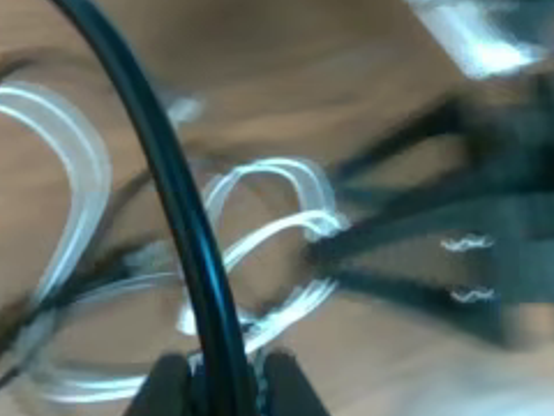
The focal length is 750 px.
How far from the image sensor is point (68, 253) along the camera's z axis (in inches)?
15.02

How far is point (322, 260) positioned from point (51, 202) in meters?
0.163

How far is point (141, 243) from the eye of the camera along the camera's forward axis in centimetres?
41.1

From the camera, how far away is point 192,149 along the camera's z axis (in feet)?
1.445

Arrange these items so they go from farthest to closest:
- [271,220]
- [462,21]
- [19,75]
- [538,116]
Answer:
[271,220] > [19,75] > [538,116] > [462,21]

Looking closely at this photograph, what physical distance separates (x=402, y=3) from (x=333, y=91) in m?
0.122

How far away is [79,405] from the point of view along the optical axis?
377 mm

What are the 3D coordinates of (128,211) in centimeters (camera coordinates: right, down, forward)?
(-8.2, 0.1, 40.8)

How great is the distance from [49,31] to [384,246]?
0.226 m

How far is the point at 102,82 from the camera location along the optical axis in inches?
15.98

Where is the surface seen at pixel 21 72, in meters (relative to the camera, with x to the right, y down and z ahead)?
(-0.132, -0.070, 0.375)

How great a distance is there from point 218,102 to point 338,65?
117 mm

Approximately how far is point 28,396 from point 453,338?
328mm

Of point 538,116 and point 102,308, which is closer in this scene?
point 538,116

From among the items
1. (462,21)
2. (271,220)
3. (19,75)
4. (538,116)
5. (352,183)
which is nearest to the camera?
(462,21)

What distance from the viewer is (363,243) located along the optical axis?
0.270 meters

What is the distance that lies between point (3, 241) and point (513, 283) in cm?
23.5

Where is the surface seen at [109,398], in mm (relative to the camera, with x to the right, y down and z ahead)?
(-86, 96, 389)

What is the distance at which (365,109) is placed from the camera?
0.547m

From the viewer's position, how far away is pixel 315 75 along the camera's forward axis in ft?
1.694

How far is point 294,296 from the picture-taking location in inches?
18.87

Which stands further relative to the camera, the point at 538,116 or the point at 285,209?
the point at 285,209

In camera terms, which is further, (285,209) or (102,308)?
(285,209)
